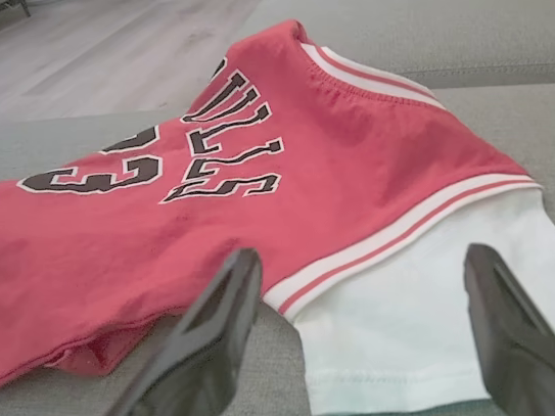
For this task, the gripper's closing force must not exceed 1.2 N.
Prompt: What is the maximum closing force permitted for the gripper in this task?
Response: The maximum permitted closing force is 1.2 N.

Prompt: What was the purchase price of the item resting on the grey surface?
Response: Cannot be determined from the photo

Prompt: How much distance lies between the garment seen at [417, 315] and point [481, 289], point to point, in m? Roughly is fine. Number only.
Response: 0.12

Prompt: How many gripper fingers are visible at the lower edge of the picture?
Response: Two

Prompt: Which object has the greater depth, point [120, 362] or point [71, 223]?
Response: point [71, 223]

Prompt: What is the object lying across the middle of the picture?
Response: A sports jersey

